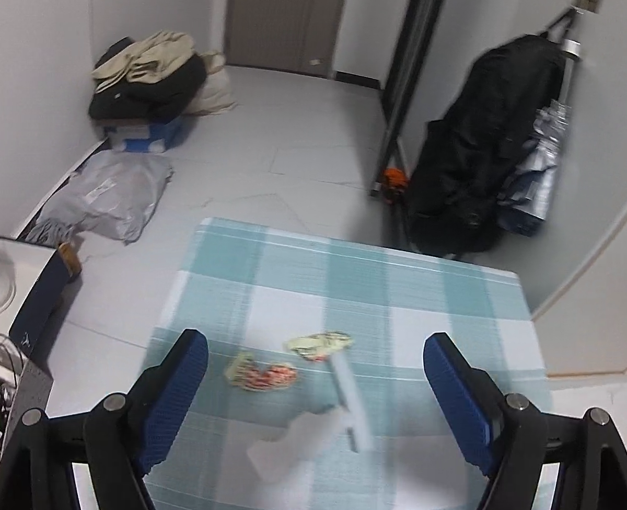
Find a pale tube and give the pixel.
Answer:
(350, 399)

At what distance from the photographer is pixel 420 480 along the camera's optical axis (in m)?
0.218

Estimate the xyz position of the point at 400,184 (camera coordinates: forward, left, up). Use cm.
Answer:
(112.5, -31.6, 25.4)

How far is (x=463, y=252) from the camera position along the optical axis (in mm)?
547

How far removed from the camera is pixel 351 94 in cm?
195.8

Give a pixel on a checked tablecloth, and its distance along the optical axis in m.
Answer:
(418, 294), 0.353 m

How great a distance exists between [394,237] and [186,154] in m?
0.865

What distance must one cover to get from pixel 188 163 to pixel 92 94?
19.47 inches

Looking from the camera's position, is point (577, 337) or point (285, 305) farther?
point (577, 337)

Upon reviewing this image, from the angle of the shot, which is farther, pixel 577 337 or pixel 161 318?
pixel 577 337

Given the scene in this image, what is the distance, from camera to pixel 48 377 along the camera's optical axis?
0.510 meters

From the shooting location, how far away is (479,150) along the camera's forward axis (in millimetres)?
433

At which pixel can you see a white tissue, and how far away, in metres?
[292, 445], 0.212 metres

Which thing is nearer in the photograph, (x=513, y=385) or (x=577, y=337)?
(x=513, y=385)

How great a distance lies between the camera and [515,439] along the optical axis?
0.055 metres

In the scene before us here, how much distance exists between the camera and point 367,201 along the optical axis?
1.161 metres

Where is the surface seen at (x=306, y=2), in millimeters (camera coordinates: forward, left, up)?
(1735, 44, 1746)

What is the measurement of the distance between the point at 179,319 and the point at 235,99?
64.94 inches

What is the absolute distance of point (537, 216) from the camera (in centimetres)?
39.1

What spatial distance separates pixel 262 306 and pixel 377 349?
121 mm
